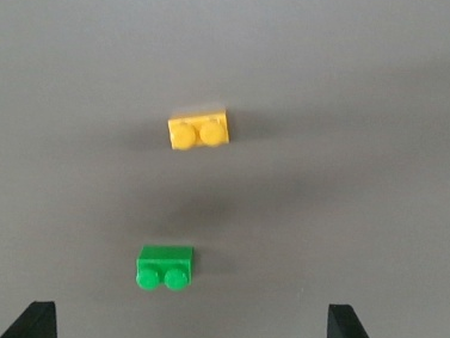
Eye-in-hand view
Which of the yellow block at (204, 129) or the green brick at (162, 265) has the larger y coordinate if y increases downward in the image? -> the green brick
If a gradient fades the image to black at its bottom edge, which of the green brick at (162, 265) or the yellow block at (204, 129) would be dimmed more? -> the green brick
